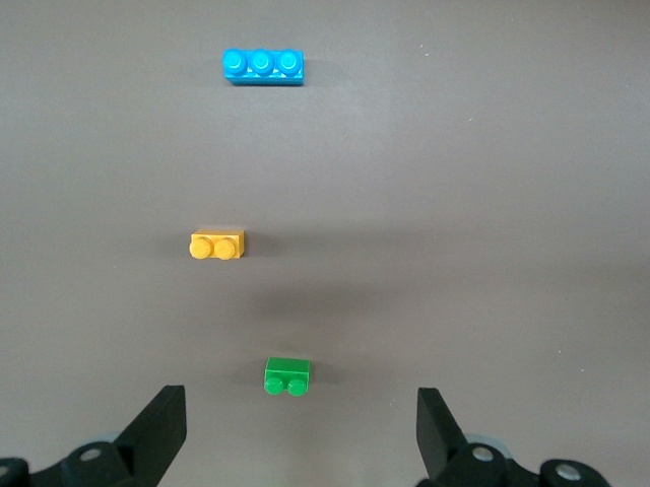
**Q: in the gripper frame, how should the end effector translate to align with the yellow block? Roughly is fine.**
left by 14 cm / up by 4 cm

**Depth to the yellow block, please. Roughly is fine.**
50 cm

